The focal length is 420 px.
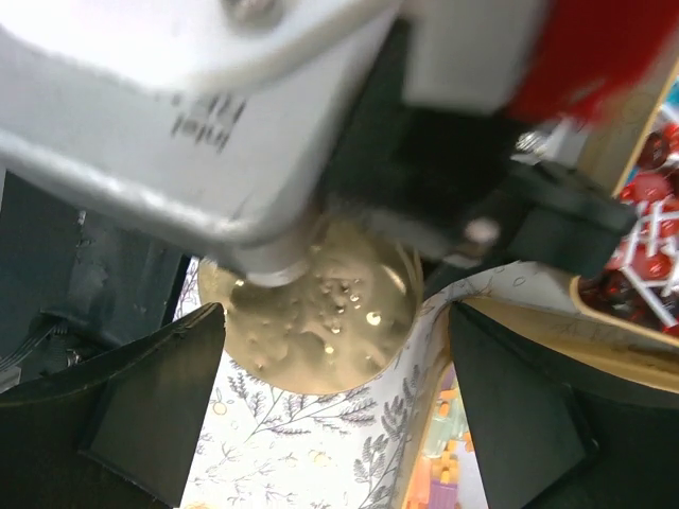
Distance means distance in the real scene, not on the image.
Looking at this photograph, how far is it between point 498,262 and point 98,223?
22.0 centimetres

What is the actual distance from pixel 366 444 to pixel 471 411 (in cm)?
13.4

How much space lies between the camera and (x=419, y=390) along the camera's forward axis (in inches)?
8.83

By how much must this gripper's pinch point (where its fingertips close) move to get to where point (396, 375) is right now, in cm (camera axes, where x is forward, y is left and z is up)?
(7.6, -3.2, -4.4)

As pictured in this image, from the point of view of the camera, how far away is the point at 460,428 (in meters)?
0.214

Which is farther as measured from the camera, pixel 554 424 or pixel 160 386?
pixel 160 386

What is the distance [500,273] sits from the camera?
0.201 m

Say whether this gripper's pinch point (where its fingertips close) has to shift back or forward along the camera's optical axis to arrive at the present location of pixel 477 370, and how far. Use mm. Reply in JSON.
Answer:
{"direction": "back", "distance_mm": 30}

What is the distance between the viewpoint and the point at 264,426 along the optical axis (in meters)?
0.252

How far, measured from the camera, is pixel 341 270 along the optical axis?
14.4 centimetres

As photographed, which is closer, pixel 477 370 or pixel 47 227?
pixel 477 370

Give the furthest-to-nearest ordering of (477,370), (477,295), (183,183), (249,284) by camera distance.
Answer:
1. (477,295)
2. (249,284)
3. (477,370)
4. (183,183)

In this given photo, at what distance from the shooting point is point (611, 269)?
0.583 ft

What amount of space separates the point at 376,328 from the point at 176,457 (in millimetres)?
73

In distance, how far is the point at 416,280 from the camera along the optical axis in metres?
0.142

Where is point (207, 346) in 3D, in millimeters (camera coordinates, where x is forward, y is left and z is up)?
(131, 42, -28)

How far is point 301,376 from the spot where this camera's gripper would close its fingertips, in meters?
0.030

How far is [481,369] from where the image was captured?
116 mm

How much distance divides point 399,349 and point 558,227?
0.243ft

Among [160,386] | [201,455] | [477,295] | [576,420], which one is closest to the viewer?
[576,420]

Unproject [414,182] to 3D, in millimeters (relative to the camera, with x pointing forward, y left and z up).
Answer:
(40, -7, 7)

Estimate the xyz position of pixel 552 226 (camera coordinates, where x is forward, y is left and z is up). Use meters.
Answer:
(0.090, -0.046, 0.007)

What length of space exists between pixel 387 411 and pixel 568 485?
0.167 meters

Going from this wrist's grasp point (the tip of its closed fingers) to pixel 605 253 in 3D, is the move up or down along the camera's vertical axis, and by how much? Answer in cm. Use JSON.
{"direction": "up", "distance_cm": 2.0}

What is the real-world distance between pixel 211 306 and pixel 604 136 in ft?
0.529

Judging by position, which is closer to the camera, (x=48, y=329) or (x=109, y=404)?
(x=109, y=404)

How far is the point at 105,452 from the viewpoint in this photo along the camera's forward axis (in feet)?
0.247
